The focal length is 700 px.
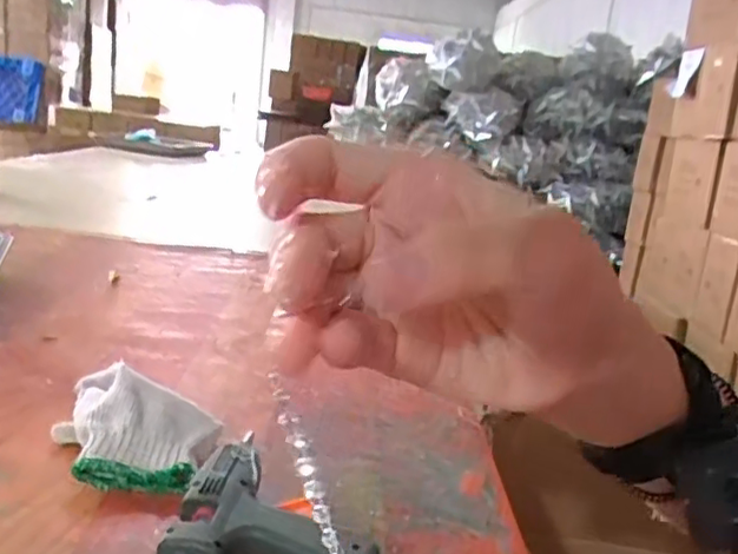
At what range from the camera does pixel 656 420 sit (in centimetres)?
27.8

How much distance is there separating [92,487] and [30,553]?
6.7 centimetres

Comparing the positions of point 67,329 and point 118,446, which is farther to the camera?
point 67,329

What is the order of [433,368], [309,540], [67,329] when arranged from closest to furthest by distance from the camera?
[433,368]
[309,540]
[67,329]

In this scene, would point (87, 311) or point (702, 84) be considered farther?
point (702, 84)

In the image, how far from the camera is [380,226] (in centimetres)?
22.2

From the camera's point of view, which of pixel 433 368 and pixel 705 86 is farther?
pixel 705 86

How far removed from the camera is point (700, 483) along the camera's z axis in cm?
25.2

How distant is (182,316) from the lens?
77.3 centimetres

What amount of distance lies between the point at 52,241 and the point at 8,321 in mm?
325

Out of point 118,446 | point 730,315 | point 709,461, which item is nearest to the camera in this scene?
point 709,461

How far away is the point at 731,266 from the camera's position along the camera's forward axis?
2.092 m

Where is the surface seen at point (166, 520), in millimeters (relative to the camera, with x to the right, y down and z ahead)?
(-120, 144, 417)

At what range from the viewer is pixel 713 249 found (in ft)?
6.936

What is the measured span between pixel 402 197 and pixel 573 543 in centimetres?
86.6

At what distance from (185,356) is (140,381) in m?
0.169

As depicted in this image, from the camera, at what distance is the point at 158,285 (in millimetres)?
898

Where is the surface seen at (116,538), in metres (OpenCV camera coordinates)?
(-0.142, 0.147, 0.396)

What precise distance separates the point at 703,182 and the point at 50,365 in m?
2.353

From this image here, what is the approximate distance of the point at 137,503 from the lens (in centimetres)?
43.4

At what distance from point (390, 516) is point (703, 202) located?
7.725 ft

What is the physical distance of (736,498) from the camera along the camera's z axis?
0.808ft

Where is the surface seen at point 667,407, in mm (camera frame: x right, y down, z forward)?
(117, 51, 275)
